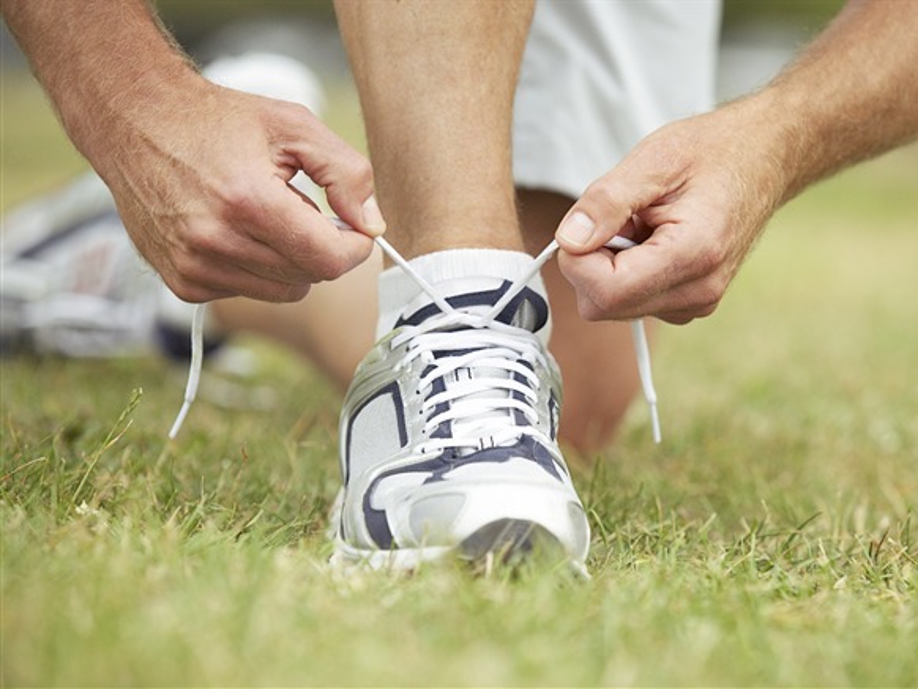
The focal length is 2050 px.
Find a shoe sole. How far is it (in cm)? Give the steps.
Position in the image: (472, 551)
Edge pixels: (330, 560), (582, 563)
Apparent size = sqrt((582 - 330)**2 + (563 - 560)**2) = 252 px
True size ~ 11.1 cm
Depth = focal length * true size / apparent size = 2050 * 11.1 / 252 = 90.3 cm
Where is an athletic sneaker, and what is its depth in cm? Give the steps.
Position in the image: (456, 435)
Edge pixels: (434, 558), (485, 278)
Apparent size = sqrt((485 - 434)**2 + (558 - 278)**2) = 285 px
True size ~ 13.3 cm
Depth = focal length * true size / apparent size = 2050 * 13.3 / 285 = 95.7 cm
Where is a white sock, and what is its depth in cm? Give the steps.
Position in the image: (448, 273)
Edge pixels: (380, 295), (532, 257)
Apparent size = sqrt((532 - 380)**2 + (295 - 257)**2) = 157 px
True size ~ 7.6 cm
Depth = focal length * true size / apparent size = 2050 * 7.6 / 157 = 99.2 cm
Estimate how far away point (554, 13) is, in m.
1.329
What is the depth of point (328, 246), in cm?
91.3
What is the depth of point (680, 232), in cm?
93.3
